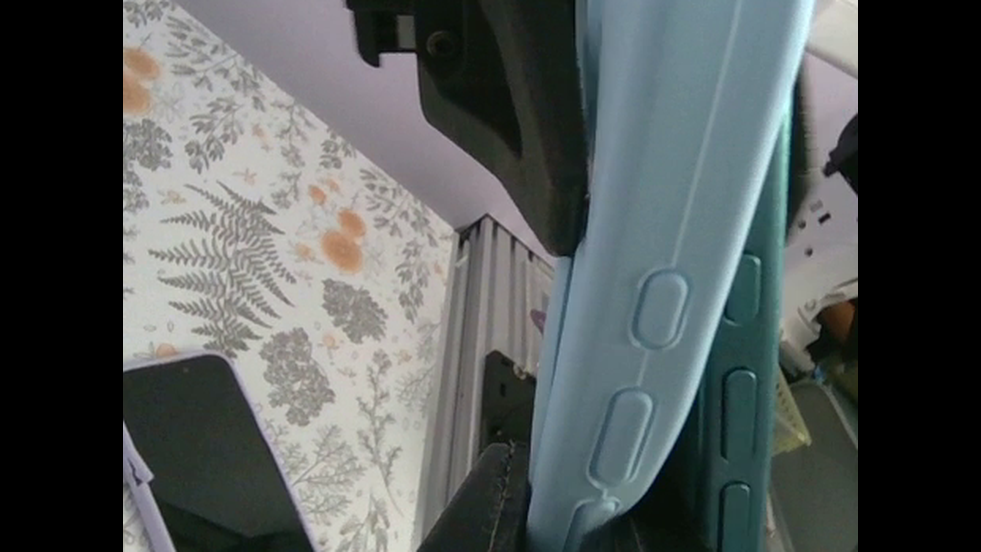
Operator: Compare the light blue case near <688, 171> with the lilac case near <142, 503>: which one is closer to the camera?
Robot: Between the light blue case near <688, 171> and the lilac case near <142, 503>, the one closer to the camera is the light blue case.
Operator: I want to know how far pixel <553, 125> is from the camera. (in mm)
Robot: The depth of pixel <553, 125> is 89 mm.
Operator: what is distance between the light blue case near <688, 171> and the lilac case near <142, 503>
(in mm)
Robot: Between the light blue case near <688, 171> and the lilac case near <142, 503>, the distance is 370 mm.
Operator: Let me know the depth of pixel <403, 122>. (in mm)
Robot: Pixel <403, 122> appears at a camera distance of 734 mm.
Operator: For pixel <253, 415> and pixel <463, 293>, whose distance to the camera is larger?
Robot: Of the pair pixel <253, 415> and pixel <463, 293>, the one farther out is pixel <463, 293>.
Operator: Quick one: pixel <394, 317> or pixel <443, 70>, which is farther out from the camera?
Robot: Looking at pixel <443, 70> and pixel <394, 317>, the one further back is pixel <394, 317>.
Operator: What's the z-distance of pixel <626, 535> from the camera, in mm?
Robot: Pixel <626, 535> has a depth from the camera of 69 mm.
